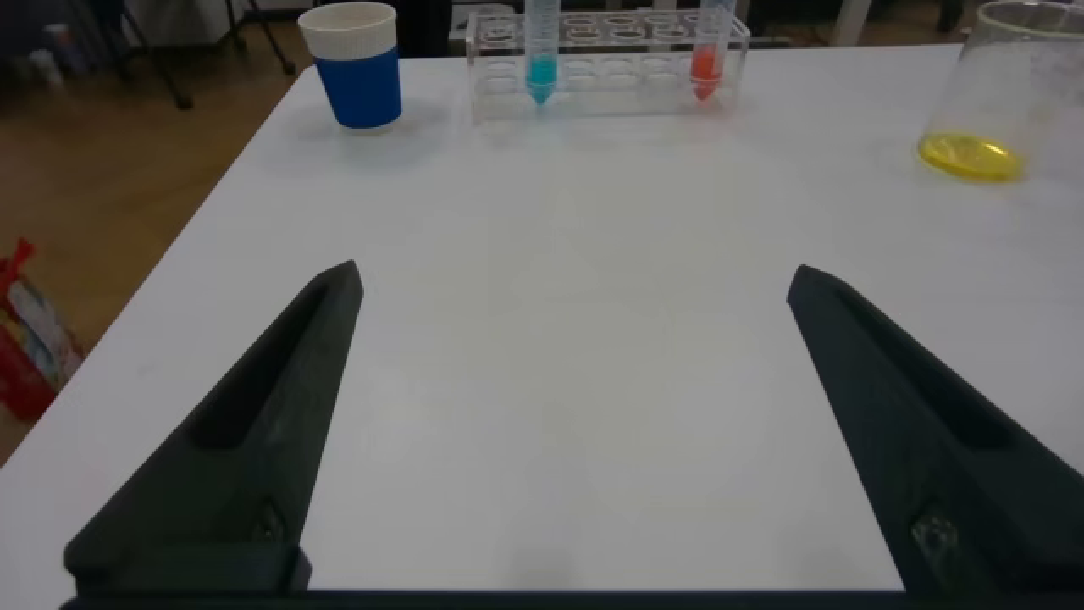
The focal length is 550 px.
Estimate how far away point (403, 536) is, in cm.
22.8
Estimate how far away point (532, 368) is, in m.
0.291
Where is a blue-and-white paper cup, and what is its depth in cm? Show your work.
Position in the image: (348, 31)
Endpoints: (317, 68), (396, 63)
Span in the image = √((396 - 317)² + (68 - 63)²) = 79 px
True span ≈ 6.3 cm
Distance = focal length × true span / span in the image = 550 × 6.3 / 79 = 43.9 cm
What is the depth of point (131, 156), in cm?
196.1
